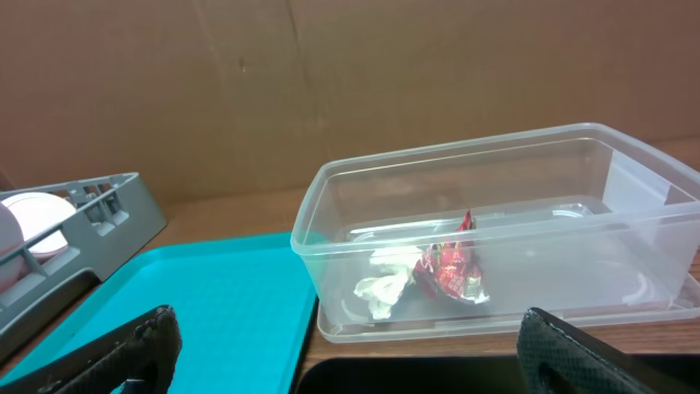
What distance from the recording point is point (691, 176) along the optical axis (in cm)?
26.6

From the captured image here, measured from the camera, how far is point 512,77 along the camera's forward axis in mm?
529

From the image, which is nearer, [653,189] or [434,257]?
[434,257]

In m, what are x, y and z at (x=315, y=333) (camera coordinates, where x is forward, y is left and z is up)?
(0.338, 0.030, -0.131)

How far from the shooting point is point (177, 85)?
606mm

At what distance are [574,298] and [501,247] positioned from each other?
91 millimetres

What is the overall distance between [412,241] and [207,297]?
27.8 centimetres

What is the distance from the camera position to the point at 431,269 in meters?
0.280

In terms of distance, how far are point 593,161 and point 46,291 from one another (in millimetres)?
660

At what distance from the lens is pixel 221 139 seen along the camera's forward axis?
642mm

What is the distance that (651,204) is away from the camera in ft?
1.010

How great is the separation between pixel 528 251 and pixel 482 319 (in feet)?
0.267

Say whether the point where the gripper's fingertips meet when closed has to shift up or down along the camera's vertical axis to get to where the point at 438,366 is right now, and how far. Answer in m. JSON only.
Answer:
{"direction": "down", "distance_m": 0.081}

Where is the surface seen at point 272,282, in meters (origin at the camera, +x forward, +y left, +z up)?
(0.418, 0.087, -0.103)

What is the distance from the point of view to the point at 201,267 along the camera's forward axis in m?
0.479

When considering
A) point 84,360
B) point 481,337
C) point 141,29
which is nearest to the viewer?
point 84,360

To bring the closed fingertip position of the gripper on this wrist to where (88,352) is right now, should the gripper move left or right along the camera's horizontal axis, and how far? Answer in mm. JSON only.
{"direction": "left", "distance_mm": 49}

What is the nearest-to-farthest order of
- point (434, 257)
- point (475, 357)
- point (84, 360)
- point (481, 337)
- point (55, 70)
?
point (84, 360)
point (475, 357)
point (434, 257)
point (481, 337)
point (55, 70)

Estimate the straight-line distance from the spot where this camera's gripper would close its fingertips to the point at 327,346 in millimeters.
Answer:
251

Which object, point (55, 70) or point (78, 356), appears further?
point (55, 70)

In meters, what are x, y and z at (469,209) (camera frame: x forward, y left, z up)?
(0.454, -0.157, -0.018)

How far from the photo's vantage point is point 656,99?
0.520m

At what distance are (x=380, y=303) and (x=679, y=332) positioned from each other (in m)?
0.227

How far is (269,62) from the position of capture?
1.855 ft

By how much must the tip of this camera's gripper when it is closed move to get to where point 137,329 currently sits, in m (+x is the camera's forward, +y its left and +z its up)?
(-0.017, 0.046, 0.005)

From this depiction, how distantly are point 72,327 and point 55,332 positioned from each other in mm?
16

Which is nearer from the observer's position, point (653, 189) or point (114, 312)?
point (653, 189)
